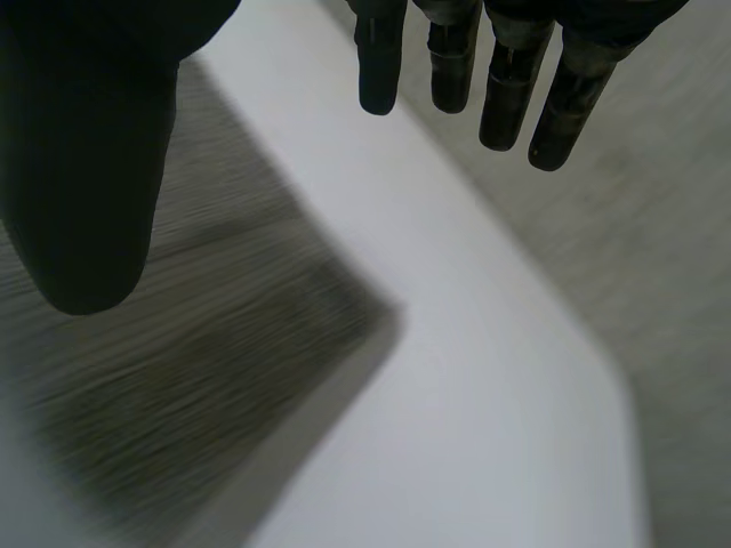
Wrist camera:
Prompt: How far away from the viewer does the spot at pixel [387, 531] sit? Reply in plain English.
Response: The distance from the camera to the spot at pixel [387, 531] is 8.3 in.

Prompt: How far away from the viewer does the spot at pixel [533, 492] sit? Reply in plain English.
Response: The distance from the camera to the spot at pixel [533, 492] is 12.5 in.

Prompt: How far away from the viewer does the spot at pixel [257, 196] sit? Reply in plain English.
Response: The distance from the camera to the spot at pixel [257, 196] is 11.4 in.

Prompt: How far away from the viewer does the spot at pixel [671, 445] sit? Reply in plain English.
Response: The distance from the camera to the spot at pixel [671, 445] is 24.4 in.

